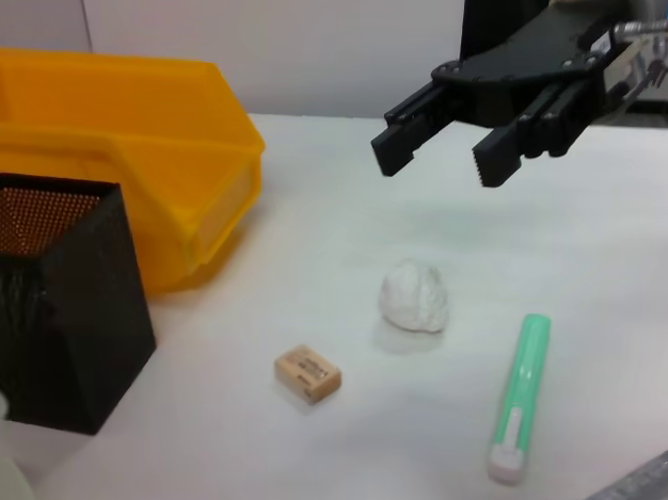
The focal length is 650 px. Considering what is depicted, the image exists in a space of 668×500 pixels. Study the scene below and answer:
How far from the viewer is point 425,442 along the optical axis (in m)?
0.321

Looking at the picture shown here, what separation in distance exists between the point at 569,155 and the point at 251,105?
0.348 m

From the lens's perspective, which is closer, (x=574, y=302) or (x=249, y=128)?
(x=574, y=302)

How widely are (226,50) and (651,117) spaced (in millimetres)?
2407

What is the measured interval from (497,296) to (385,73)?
14.69 inches

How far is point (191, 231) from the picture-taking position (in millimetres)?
381

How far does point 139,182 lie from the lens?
0.367m

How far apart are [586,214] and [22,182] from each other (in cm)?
39.3

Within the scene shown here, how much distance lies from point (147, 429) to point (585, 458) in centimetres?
21.5

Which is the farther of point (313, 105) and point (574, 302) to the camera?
point (313, 105)

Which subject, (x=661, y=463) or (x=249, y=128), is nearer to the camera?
(x=661, y=463)

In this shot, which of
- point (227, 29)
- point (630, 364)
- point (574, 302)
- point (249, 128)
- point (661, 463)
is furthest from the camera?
point (227, 29)

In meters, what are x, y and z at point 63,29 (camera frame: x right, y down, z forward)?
(-0.268, -0.219, 0.649)

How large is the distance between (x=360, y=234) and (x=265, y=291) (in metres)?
0.097

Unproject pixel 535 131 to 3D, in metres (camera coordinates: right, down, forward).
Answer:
(0.079, -0.047, 0.259)

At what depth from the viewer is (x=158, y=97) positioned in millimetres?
479

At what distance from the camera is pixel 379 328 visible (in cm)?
39.5

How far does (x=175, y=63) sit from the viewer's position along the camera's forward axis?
0.466m

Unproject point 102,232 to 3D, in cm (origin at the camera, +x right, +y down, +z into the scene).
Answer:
(-11.1, -0.8, 31.4)

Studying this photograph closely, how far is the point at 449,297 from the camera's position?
420mm

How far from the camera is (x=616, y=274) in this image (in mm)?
437

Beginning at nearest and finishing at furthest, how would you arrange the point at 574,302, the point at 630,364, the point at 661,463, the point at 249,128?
the point at 661,463 < the point at 630,364 < the point at 574,302 < the point at 249,128

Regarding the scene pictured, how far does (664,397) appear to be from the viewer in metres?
0.343
